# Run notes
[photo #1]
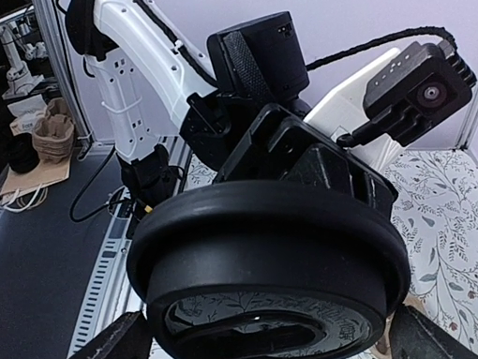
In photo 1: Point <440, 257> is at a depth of 48.5 centimeters.
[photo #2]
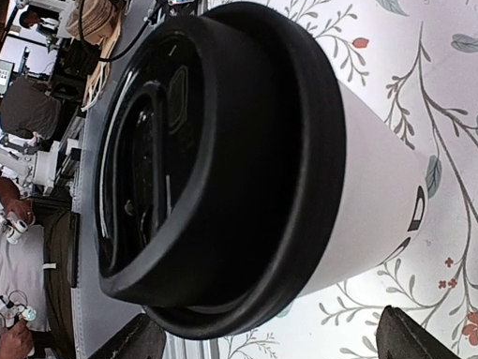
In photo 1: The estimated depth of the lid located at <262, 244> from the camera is 7.2 centimeters.
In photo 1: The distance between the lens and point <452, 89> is 11.8 centimeters.
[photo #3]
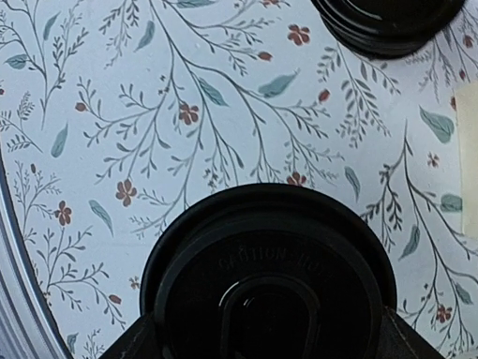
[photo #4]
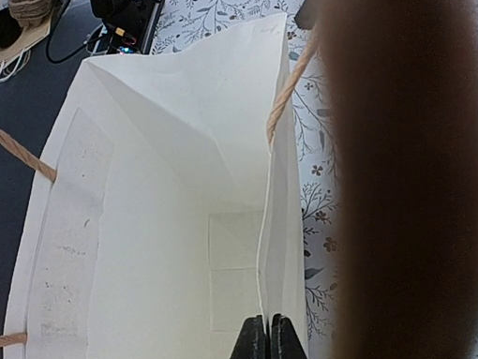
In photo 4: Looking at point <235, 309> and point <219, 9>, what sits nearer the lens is point <235, 309>.
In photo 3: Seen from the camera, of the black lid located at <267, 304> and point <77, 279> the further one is point <77, 279>.
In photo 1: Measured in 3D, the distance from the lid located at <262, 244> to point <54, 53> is 76.5 centimeters.
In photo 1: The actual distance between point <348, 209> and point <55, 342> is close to 55.5 centimeters.
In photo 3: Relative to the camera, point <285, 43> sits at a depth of 20.9 centimeters.
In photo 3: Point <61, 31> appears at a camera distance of 22.9 centimeters.
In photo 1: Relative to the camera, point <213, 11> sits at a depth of 56.9 centimeters.
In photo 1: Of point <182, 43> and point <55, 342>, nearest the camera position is point <182, 43>.
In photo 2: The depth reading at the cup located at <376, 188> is 7.3 centimeters.
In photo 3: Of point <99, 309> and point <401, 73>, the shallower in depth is point <401, 73>.
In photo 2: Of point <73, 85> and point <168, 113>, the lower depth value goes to point <168, 113>.
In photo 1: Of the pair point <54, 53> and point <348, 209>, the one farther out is point <54, 53>.
